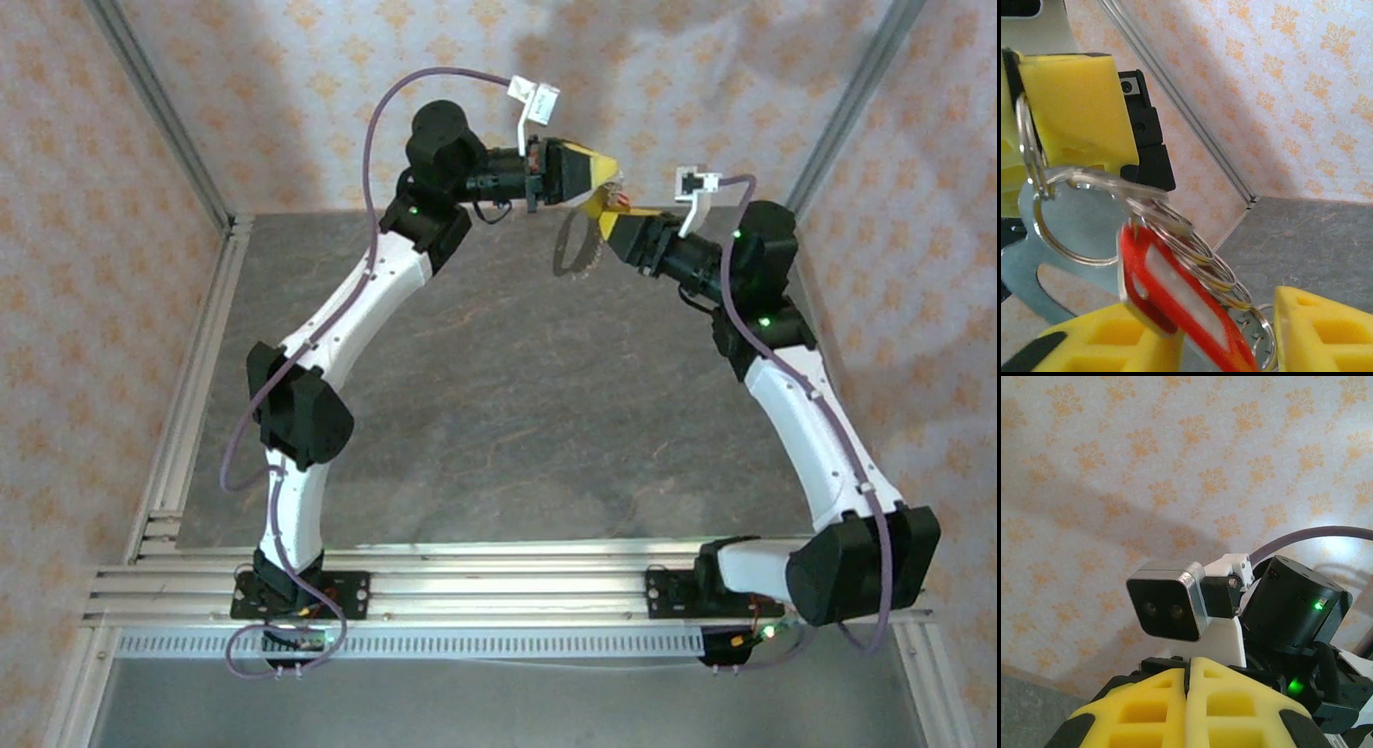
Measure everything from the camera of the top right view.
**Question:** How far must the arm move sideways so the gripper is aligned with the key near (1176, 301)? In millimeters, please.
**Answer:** left: 11 mm

